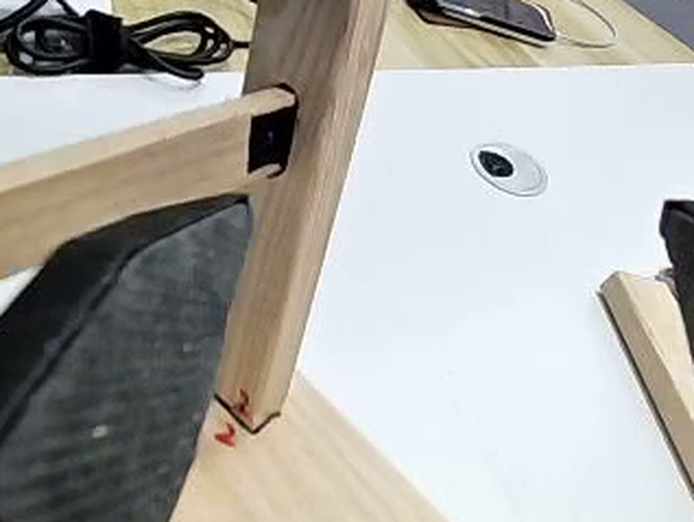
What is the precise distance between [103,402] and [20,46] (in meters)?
0.379

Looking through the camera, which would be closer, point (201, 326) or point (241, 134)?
point (201, 326)

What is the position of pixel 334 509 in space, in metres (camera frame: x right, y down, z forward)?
(-0.003, 0.083, 0.235)

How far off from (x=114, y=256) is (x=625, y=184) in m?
0.476

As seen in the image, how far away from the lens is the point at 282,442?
249 mm

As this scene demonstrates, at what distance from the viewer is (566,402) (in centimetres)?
32.2

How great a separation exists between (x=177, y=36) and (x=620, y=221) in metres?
0.333

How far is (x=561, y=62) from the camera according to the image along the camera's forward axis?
2.076 ft

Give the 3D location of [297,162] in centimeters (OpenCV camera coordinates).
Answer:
(-1.4, -3.0, 20.1)

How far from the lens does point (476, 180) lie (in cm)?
43.7

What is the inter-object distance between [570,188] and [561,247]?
0.070 meters

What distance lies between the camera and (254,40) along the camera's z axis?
19.9cm

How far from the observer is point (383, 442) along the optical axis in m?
0.284

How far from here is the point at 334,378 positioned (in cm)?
30.0

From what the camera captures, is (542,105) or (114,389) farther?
(542,105)

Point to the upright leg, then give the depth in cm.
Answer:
(328, 46), 18.3 cm

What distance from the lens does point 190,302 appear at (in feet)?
0.274

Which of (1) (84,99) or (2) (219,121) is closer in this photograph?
(2) (219,121)
